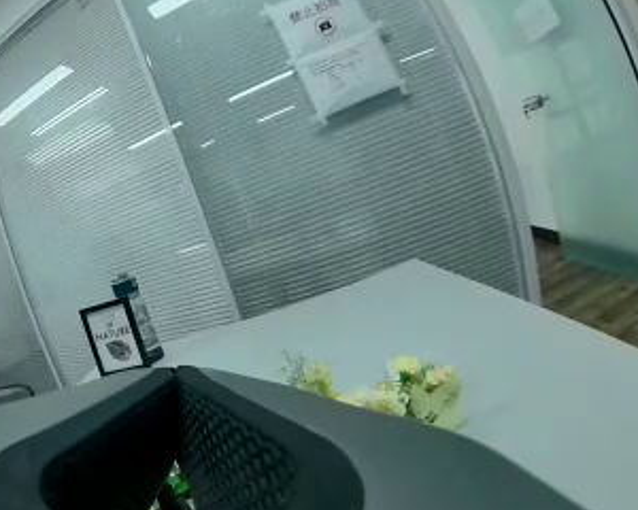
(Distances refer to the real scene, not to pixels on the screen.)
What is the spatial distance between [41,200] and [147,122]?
70.4cm

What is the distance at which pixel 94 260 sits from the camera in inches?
46.58

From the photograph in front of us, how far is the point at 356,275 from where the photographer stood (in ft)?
4.047

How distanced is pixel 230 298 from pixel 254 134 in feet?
2.059

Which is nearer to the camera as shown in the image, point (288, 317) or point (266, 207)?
point (288, 317)

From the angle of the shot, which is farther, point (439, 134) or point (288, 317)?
point (439, 134)

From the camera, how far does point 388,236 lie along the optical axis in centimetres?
121.4

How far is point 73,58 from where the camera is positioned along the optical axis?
38.75 inches

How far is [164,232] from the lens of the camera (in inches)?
46.01

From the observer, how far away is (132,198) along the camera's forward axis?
1.134 meters

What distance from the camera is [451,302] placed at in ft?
2.219

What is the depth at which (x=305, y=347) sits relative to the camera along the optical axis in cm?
68.8

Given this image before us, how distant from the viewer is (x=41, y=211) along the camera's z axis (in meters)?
1.124

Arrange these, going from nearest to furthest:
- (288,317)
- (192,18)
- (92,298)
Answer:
(288,317) < (192,18) < (92,298)

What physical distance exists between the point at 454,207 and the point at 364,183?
333mm

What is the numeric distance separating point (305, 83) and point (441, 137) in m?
0.513

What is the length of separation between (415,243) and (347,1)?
900 millimetres

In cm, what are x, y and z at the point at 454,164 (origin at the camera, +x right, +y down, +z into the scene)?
(49.0, -30.1, 117.7)

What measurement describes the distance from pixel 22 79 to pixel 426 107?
1857mm

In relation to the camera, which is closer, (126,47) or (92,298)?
(126,47)

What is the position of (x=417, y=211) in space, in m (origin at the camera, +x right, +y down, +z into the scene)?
(0.352, -0.147, 1.202)

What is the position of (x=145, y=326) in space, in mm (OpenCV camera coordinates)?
(-440, 204, 763)

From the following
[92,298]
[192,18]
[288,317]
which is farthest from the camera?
[92,298]
